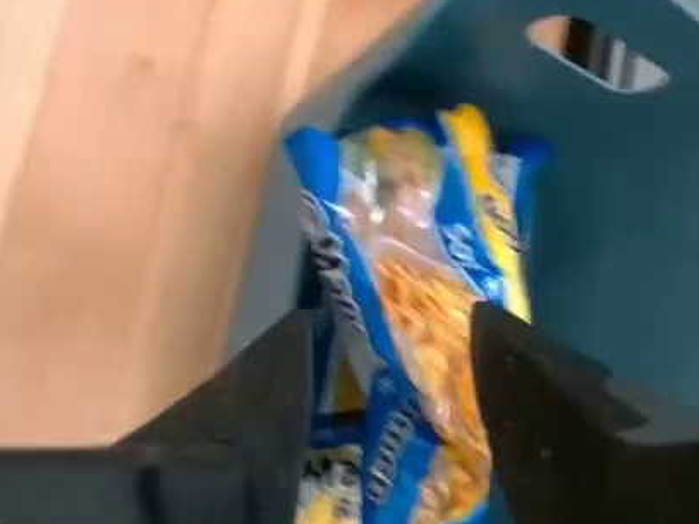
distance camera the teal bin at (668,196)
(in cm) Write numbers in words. twenty-four centimetres
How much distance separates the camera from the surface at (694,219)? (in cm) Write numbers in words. twenty-three centimetres
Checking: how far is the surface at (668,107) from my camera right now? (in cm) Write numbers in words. twenty-one centimetres
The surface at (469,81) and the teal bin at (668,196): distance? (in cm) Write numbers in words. ten centimetres
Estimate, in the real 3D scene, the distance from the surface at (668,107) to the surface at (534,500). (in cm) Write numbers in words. nineteen centimetres
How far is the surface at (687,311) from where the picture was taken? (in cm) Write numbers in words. twenty-four centimetres
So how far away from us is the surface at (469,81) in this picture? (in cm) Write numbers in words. twenty-one centimetres
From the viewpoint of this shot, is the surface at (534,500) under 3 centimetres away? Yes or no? no
